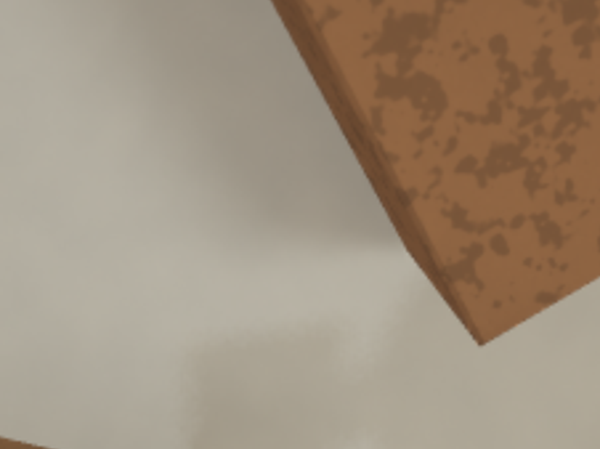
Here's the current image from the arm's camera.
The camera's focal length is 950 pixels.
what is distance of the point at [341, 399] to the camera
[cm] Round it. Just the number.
18
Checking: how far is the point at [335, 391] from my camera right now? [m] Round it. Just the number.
0.18
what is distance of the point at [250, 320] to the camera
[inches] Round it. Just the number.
7
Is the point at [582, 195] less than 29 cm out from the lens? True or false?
True
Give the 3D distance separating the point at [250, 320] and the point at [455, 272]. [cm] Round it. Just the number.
5
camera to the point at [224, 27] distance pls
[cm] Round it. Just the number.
14
